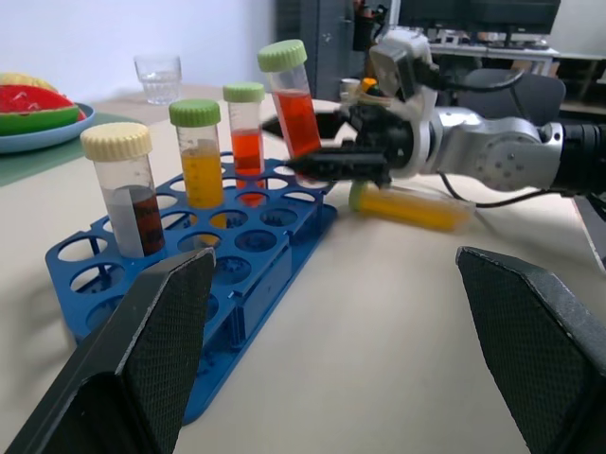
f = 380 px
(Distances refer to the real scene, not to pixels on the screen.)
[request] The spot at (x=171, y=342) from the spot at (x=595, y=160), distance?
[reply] 36.8 cm
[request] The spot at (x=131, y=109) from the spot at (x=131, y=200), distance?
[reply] 58.6 cm
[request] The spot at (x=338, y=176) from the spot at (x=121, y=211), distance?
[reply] 16.0 cm
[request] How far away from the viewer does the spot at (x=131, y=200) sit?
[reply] 21.1 cm
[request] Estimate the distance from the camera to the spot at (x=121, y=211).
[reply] 21.3 cm
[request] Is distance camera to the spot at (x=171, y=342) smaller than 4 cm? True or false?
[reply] False
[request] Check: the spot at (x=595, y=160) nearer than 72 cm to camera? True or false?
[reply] True
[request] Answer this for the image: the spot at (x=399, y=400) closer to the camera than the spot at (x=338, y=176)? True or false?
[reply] True
